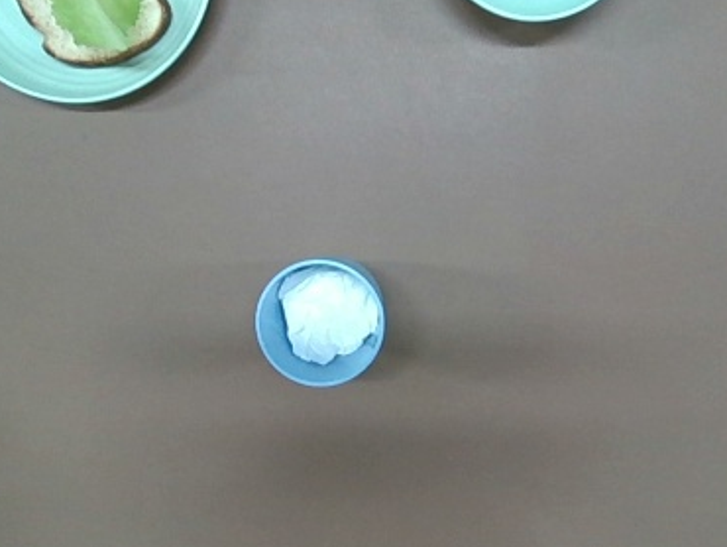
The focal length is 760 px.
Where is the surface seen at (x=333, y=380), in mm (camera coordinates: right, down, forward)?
(-19, 70, 499)

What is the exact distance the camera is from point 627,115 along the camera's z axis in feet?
1.759

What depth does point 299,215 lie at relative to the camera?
1.852ft

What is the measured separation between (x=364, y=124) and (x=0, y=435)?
371 millimetres

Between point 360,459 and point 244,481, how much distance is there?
0.304ft

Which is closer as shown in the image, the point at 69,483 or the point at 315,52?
the point at 315,52

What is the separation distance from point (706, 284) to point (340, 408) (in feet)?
0.945

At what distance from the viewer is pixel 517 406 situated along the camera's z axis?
0.571m

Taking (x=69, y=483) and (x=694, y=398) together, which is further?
(x=69, y=483)

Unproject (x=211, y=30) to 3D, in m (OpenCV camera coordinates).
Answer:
(-0.108, -0.173, 0.551)

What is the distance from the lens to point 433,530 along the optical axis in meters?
0.589

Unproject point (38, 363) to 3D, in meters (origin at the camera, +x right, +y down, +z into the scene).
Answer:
(-0.248, 0.069, 0.595)

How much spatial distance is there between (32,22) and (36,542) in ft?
1.302

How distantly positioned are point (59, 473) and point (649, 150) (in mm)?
511

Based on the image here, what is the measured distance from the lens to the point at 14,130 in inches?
22.52

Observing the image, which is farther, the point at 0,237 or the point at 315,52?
the point at 0,237

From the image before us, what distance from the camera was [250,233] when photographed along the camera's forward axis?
0.569 meters

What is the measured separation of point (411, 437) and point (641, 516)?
0.622 feet

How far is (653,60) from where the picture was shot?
1.737 feet

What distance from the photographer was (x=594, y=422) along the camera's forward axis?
0.568 metres

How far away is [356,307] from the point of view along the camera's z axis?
0.515m
